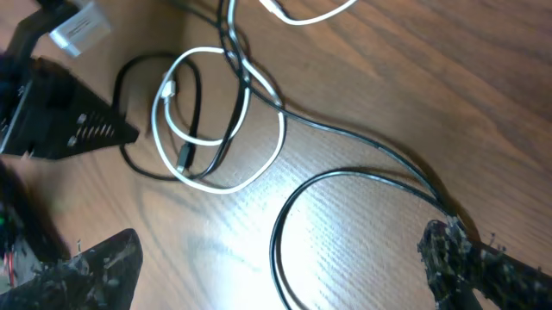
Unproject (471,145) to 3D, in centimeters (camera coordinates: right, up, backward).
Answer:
(12.7, 0.5, -17.8)

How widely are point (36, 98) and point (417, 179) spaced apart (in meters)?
0.274

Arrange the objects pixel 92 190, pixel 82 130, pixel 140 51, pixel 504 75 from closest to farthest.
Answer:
pixel 504 75 < pixel 82 130 < pixel 140 51 < pixel 92 190

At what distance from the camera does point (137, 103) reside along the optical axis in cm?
30.6

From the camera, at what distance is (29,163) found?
0.404m

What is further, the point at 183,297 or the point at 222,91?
the point at 183,297

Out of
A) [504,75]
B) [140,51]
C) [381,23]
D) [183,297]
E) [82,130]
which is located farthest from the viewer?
[140,51]

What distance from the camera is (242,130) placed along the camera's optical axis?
0.249 m

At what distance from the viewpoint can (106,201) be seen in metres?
0.330

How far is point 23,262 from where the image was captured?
357mm

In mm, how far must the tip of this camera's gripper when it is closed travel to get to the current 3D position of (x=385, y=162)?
135

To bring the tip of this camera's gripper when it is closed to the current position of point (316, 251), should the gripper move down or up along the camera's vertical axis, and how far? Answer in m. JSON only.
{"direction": "down", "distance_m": 0.042}

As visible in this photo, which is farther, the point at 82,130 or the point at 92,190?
the point at 92,190

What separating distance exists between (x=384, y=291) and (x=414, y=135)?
113 mm

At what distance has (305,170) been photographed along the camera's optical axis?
22.5 cm

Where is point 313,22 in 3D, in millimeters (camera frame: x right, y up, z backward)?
(32, 104, -221)

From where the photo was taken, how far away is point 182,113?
279mm

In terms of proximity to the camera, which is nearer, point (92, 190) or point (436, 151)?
point (436, 151)

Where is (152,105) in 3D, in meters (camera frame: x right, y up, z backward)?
(-0.129, 0.051, -0.296)

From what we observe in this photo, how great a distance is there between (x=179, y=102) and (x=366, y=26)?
0.601ft

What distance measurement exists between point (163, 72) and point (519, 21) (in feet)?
0.950

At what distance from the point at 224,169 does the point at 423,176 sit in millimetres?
162

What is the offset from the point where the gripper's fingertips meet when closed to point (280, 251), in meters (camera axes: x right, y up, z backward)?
(0.006, -0.047, -0.139)

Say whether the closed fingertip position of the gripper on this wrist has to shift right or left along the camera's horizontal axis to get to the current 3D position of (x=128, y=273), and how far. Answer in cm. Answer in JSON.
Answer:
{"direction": "left", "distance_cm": 4.6}

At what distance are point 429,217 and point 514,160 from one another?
0.060m

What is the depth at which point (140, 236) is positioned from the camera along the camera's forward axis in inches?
12.02

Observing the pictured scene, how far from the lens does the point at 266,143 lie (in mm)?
239
